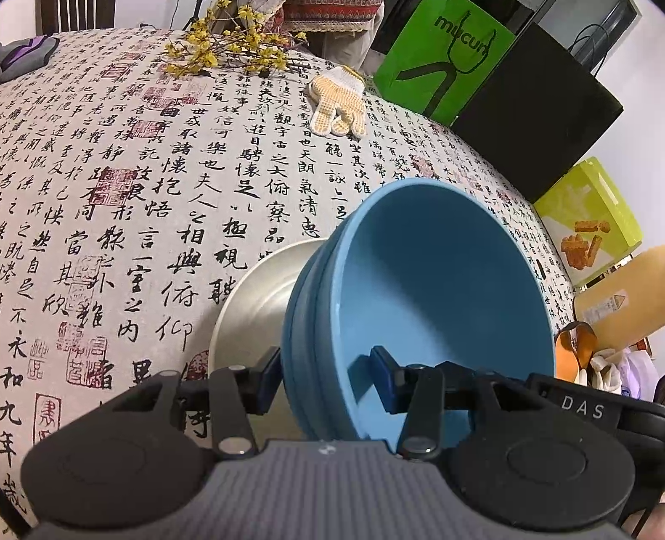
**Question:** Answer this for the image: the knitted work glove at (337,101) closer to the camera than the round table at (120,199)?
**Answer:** no

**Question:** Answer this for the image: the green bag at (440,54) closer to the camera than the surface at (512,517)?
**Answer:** no

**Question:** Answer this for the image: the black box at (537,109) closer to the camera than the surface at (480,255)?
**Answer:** no

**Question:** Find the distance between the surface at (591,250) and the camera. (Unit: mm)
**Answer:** Around 466 mm.

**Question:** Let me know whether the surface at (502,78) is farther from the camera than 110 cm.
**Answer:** no

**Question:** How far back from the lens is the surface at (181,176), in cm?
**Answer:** About 26.7 cm.

